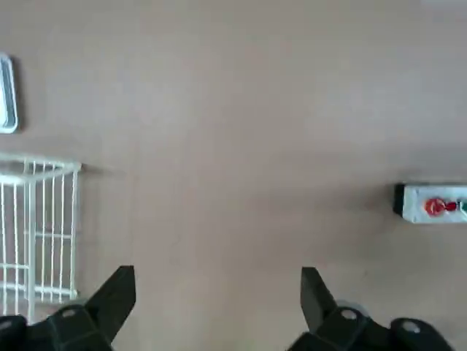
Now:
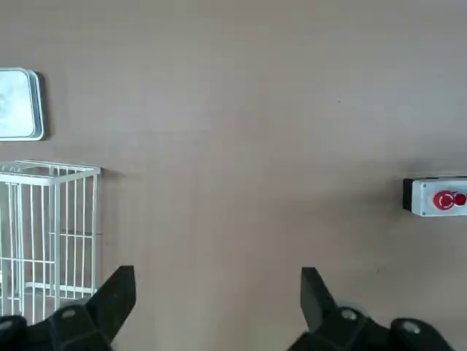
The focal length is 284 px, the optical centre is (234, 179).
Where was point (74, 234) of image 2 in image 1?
[51, 234]
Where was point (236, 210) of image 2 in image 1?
[224, 211]
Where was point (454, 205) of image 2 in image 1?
[445, 212]
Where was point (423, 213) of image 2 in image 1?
[414, 220]
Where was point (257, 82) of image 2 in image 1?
[250, 79]
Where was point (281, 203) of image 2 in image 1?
[271, 205]
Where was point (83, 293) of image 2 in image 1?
[61, 294]
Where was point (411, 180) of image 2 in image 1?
[403, 185]
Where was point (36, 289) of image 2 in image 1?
[8, 290]
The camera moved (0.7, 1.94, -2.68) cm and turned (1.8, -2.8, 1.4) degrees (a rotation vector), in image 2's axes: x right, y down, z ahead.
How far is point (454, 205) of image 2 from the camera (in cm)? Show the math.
Match in image 1: (445, 212)
Lens distortion: small
With the camera's turn undone = (445, 212) rotated by (-1.8, 2.8, -1.4) degrees = (469, 217)
Disparity in x = 469 - 454 = 15 px
Pixels from centre = 469 - 234 = 235 px
Depth = (focal length * move right - pixels from centre * move ahead) / disparity = (284 * 0.7 - 235 * (-2.68)) / 15 = (198.8 - (-629.8)) / 15 = 828.6 / 15 = 55.2 cm
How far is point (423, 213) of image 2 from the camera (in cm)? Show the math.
Match in image 1: (414, 220)
Lens distortion: small
With the camera's turn undone = (414, 220) rotated by (-1.8, 2.8, -1.4) degrees = (436, 226)
Disparity in x = 436 - 423 = 13 px
Pixels from centre = 436 - 234 = 202 px
Depth = (focal length * move right - pixels from centre * move ahead) / disparity = (284 * 0.7 - 202 * (-2.68)) / 13 = (198.8 - (-541.36)) / 13 = 740.16 / 13 = 56.9 cm
